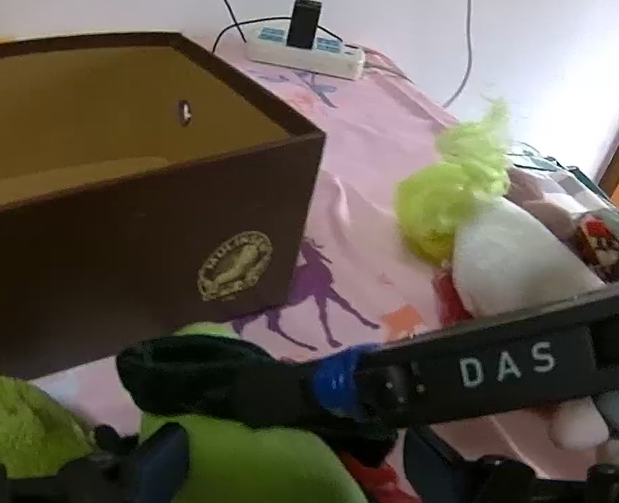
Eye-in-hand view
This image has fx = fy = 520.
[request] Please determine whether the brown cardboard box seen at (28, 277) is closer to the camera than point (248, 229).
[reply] yes
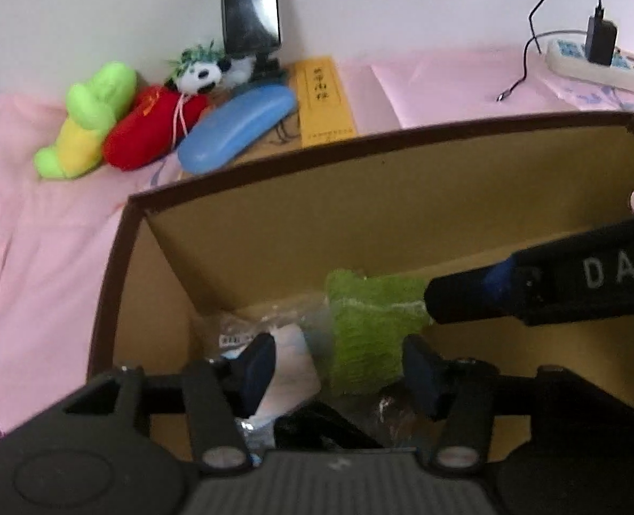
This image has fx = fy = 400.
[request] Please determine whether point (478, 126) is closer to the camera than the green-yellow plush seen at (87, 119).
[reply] yes
